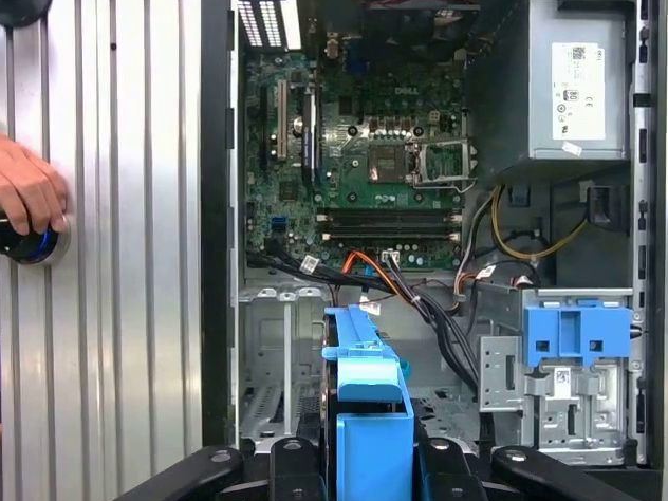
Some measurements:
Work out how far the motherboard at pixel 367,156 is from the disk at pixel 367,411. 387 mm
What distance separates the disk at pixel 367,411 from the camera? 120 mm
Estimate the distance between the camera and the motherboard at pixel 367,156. 475 mm
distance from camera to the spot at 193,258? 490 mm
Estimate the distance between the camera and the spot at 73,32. 490 mm
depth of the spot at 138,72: 490 mm
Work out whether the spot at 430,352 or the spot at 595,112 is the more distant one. the spot at 430,352
